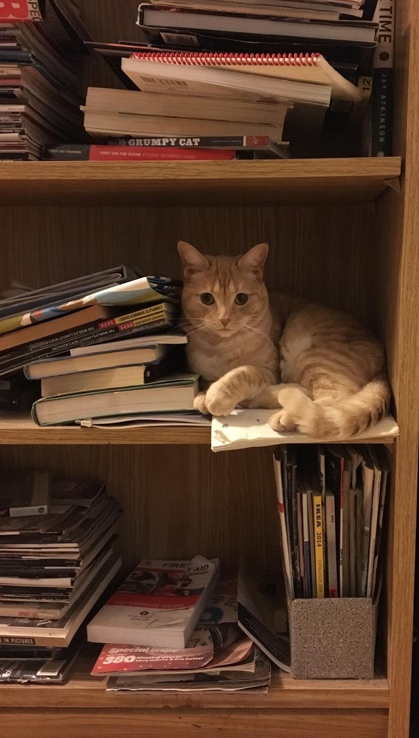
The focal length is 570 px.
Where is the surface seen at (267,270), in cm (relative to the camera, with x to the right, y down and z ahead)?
(13, -22, 126)

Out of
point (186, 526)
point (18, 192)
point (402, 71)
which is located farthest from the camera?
point (186, 526)

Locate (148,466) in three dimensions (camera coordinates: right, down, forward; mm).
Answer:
(-138, 221, 1291)

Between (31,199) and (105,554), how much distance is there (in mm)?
744

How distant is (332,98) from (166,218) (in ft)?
1.39

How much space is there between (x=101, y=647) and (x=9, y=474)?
1.36 ft

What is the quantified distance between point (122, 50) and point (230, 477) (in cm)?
86

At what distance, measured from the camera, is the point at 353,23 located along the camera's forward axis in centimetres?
86

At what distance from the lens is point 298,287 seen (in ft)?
4.10

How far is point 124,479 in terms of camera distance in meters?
1.30

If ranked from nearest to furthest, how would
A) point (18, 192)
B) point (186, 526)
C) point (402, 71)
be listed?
point (402, 71) < point (18, 192) < point (186, 526)

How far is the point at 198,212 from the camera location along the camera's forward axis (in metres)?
1.23

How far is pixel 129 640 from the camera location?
3.33 feet

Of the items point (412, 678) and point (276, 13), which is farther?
point (412, 678)

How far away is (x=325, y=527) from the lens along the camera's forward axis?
957mm

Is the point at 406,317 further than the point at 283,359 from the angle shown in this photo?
No

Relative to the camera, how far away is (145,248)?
1.25 m

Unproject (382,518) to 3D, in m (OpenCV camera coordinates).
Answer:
(0.29, 0.25, 0.95)

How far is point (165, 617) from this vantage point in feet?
3.42

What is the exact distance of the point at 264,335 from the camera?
115 cm

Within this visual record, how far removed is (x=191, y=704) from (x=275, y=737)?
16 centimetres

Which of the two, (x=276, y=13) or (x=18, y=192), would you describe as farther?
(x=18, y=192)

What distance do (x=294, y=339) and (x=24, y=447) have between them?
0.66 m
